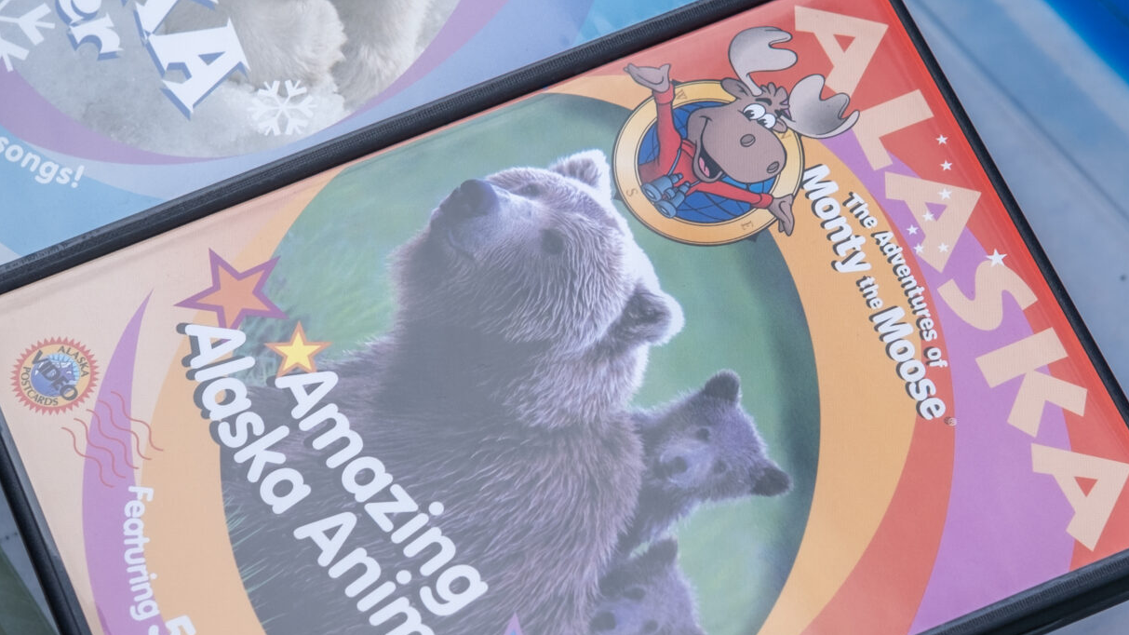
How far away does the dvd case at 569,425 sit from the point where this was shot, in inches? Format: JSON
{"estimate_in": 19.3}
